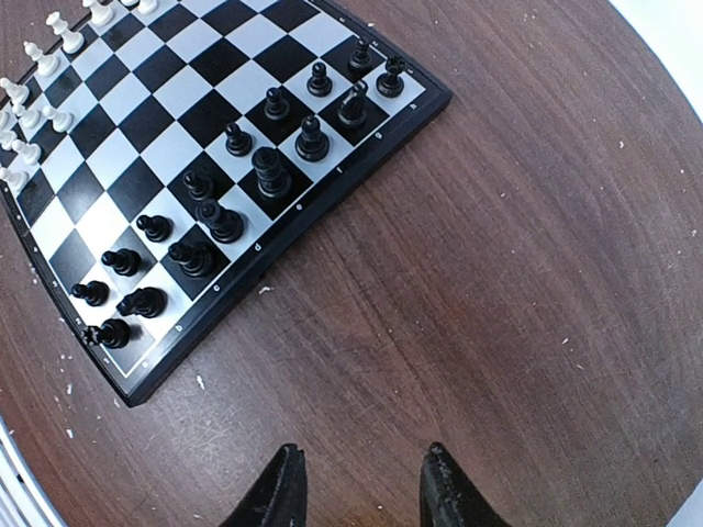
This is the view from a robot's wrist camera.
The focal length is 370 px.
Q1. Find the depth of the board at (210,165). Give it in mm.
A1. The camera is 201 millimetres from the board at (210,165).

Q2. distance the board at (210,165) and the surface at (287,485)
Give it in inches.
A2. I get 7.1 inches.

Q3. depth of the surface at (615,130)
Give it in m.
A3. Close to 0.249 metres.

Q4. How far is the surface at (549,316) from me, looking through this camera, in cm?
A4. Depth: 22.2 centimetres.

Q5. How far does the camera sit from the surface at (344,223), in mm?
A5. I'd say 220 millimetres.

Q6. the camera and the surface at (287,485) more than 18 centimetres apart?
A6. Nope

